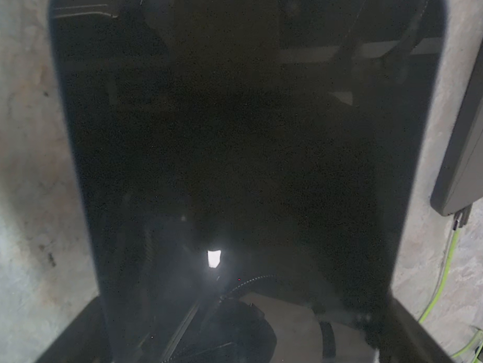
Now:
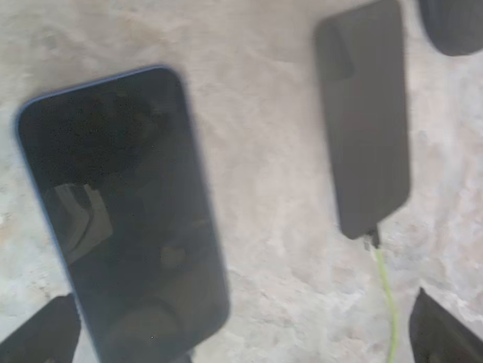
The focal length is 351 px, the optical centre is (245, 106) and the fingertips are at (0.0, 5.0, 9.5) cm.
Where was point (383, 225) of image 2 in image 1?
[476, 203]
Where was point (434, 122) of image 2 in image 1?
out of view
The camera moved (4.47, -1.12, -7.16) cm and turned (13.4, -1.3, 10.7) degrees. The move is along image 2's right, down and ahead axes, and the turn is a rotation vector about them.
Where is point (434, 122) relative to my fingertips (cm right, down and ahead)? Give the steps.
In image 1: out of view, so can't triangulate
Depth ≈ 26.5 cm
Right of the camera = (x − centre x) × depth ÷ focal length = (434 − 245) × 26.5 ÷ 351 = 14.3 cm
Down from the camera = (y − centre y) × depth ÷ focal length = (122 − 106) × 26.5 ÷ 351 = 1.2 cm
From the fingertips = (right, down, depth) − fingertips = (14.3, 1.2, 26.5) − (0.0, 5.0, 9.5) = (14.3, -3.8, 17.0) cm
Between the fingers? no
